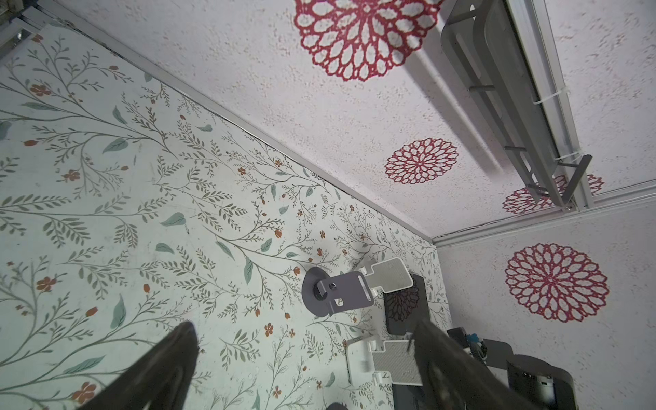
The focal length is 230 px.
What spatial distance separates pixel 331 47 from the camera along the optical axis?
0.372 meters

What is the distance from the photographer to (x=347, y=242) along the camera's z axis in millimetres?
555

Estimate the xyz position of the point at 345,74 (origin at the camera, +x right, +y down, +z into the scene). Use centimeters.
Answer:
(6.7, -21.4, 40.8)

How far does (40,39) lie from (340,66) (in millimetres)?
412

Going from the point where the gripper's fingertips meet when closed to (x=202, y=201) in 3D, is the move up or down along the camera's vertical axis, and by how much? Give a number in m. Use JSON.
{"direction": "up", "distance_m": 0.054}

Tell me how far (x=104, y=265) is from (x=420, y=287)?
2.426 ft

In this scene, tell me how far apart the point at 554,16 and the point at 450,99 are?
0.149 m

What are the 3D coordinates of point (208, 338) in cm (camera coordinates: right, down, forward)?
(-13.1, 16.7, 30.4)

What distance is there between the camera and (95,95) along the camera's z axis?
0.312 metres

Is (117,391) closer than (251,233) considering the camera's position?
Yes

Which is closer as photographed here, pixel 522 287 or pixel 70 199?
pixel 70 199

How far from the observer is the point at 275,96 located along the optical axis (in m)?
0.449

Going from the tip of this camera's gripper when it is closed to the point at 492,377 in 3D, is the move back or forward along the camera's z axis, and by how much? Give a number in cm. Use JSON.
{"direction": "back", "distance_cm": 3.3}

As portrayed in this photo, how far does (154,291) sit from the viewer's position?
0.283 m

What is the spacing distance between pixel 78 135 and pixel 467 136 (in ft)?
2.223

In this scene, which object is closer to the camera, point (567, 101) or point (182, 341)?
point (182, 341)

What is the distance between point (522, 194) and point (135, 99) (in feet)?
3.102

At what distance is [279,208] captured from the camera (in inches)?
17.81

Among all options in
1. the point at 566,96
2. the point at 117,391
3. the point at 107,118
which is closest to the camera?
the point at 117,391

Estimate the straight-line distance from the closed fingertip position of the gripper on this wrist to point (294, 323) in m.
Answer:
0.329

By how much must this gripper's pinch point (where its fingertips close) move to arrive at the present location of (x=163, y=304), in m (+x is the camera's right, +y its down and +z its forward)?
(-0.178, 0.067, 0.190)

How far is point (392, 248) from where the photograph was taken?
0.681m

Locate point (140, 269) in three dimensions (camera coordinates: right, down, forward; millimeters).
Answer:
(-205, 76, 281)

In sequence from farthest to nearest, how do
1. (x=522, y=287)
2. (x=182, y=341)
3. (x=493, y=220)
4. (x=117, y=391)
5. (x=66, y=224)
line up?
1. (x=493, y=220)
2. (x=522, y=287)
3. (x=66, y=224)
4. (x=182, y=341)
5. (x=117, y=391)

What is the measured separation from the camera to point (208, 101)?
1.421 ft

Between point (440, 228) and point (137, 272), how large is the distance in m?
0.932

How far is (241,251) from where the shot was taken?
0.372 m
